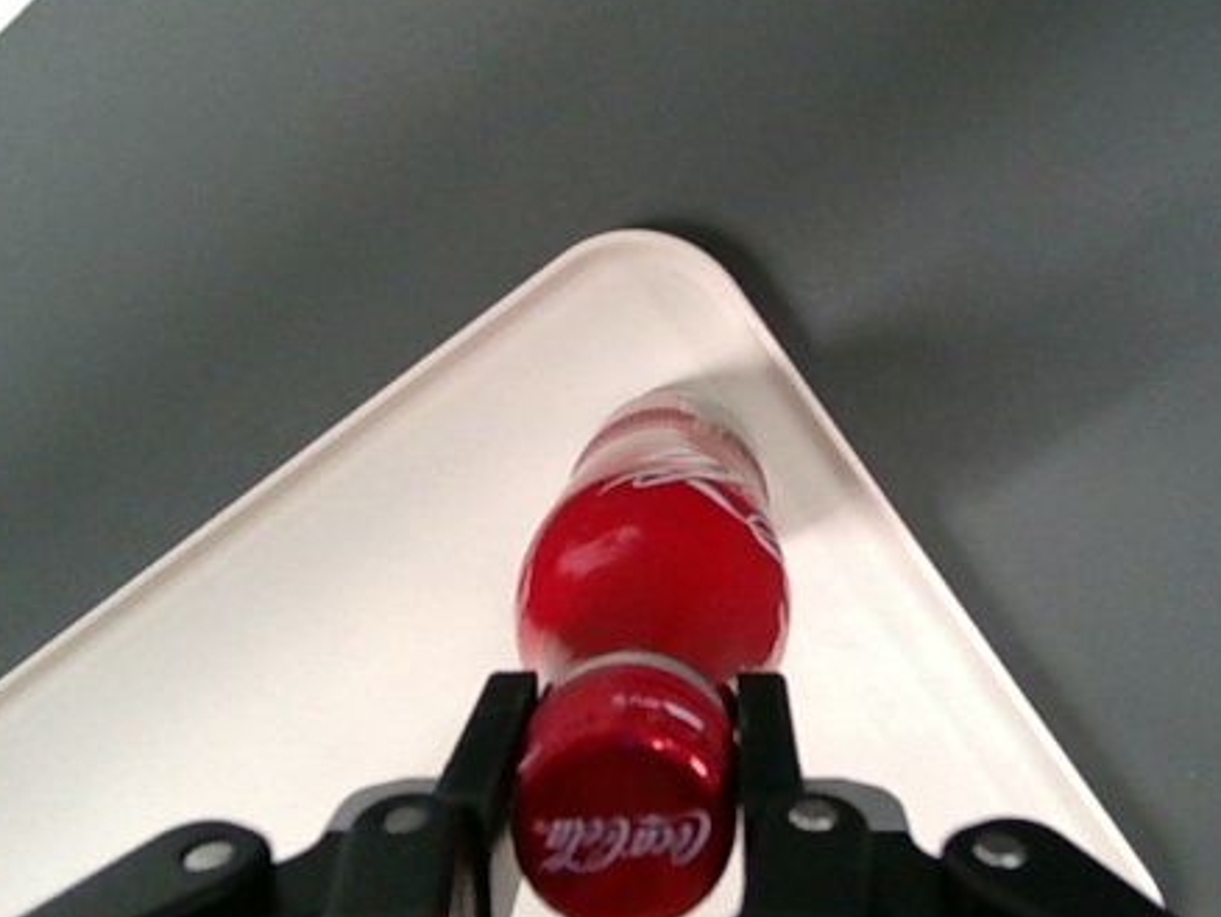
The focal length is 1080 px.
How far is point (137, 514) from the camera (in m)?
0.334
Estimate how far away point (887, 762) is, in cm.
30.5
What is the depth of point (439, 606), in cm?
32.0
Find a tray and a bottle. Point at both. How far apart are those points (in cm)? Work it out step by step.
Tray: at (302, 656), depth ~ 32.9 cm
Bottle: at (656, 586), depth ~ 16.5 cm
Offset in the image plane ~ 12.7 cm
Depth offset = 32.9 - 16.5 = 16.4 cm
Distance = sqrt(offset in the image plane**2 + depth offset**2) = sqrt(12.7**2 + 16.4**2) = 20.7 cm
